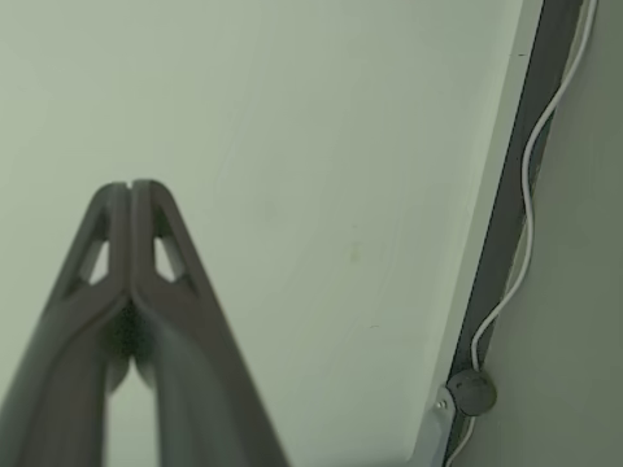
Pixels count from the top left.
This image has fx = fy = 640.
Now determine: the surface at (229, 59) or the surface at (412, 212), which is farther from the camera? surface at (412, 212)
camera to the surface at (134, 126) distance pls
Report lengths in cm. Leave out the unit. 70.2
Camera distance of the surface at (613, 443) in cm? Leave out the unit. 82.1
